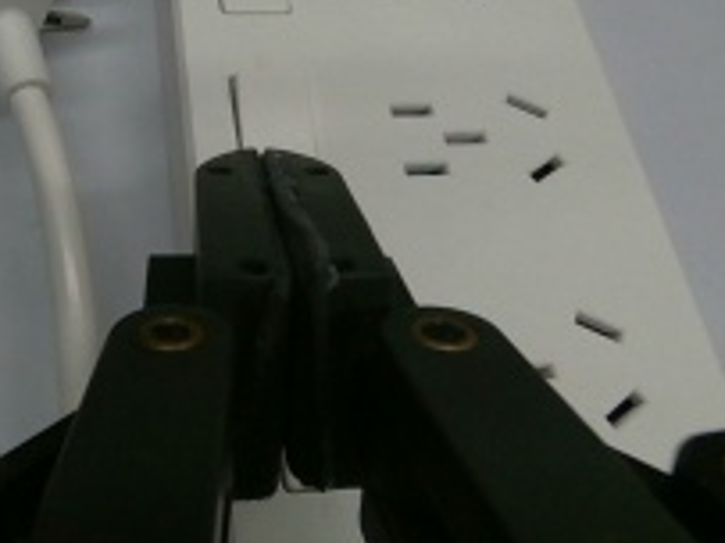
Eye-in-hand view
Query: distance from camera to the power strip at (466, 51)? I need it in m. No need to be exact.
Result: 0.16 m
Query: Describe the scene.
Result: A black gripper with its jaws closed together is positioned over a white power strip with several socket slots. A thick white cable runs down the left side, and the surface underneath is a pale bluish grey.
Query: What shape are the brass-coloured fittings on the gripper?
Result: Round rings
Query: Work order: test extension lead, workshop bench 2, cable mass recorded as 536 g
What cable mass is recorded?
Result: 536 g
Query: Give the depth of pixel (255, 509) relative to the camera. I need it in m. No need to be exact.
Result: 0.10 m
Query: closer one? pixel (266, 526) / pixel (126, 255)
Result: Pixel (266, 526)
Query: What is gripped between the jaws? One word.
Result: Nothing
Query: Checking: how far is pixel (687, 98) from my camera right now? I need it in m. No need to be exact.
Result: 0.20 m
